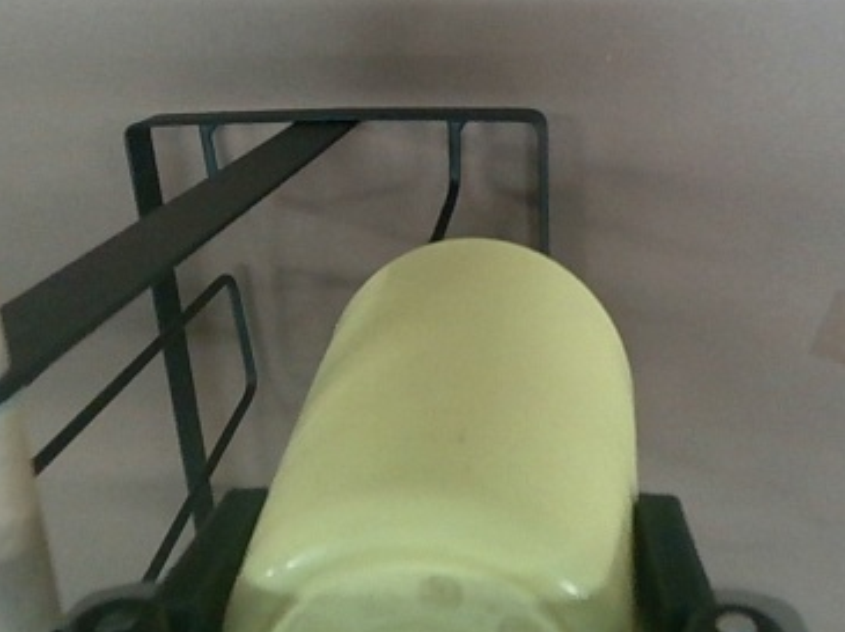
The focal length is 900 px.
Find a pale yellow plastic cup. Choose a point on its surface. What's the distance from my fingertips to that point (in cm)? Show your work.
Where the fingertips would meet: pixel (458, 535), depth: about 16.4 cm
Pale yellow plastic cup: pixel (431, 610), depth: about 11.1 cm
Forward = object depth - fingertip depth = 11.1 - 16.4 = -5.3 cm
Right of the fingertips: about 0.0 cm
Down from the fingertips: about -1.0 cm
Distance = sqrt(forward^2 + right^2 + down^2) = sqrt((-5.3)^2 + 0.0^2 + (-1.0)^2) = 5.4 cm
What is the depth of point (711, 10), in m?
0.26
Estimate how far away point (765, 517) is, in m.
0.30
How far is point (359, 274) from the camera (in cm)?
29.3
